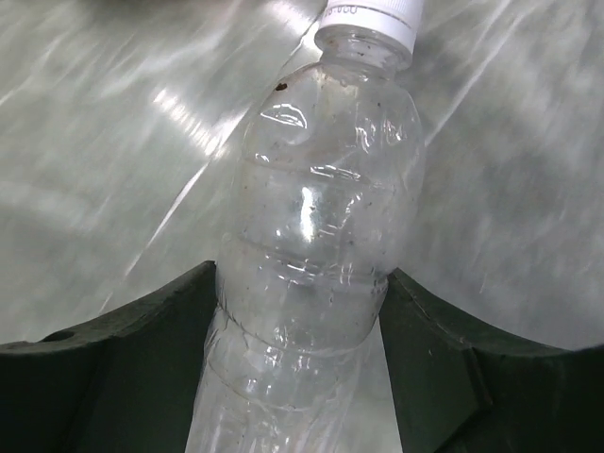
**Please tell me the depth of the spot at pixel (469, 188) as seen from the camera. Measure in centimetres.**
16.5

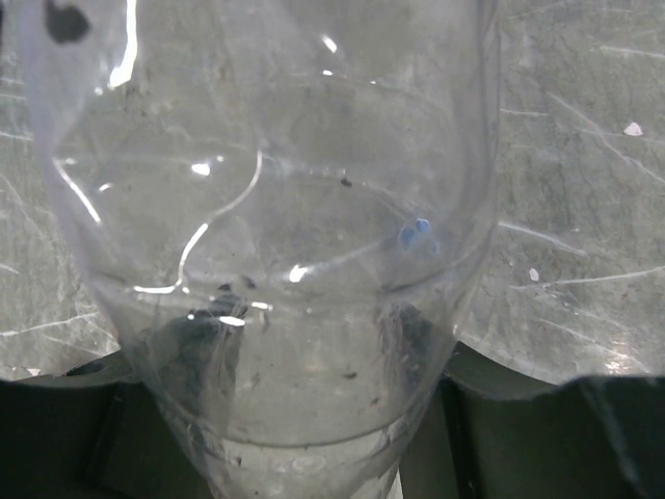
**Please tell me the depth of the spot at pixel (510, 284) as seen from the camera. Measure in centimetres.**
26.8

